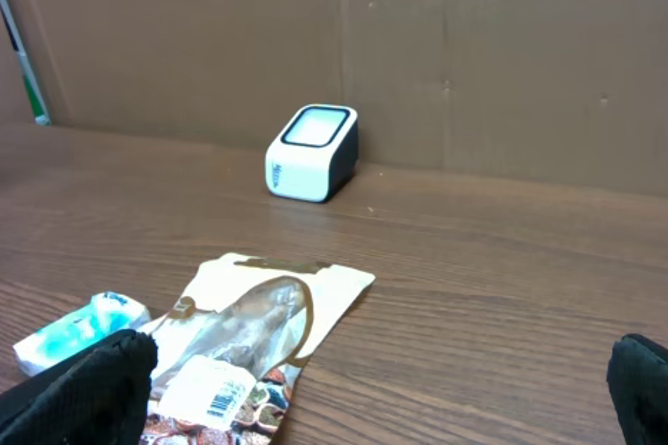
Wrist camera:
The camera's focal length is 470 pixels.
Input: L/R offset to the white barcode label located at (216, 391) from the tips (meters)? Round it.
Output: left 0.11
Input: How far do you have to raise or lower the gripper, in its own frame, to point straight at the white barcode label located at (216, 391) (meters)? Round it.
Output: down 0.16
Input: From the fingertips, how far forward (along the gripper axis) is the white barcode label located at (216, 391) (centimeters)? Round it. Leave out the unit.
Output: 13
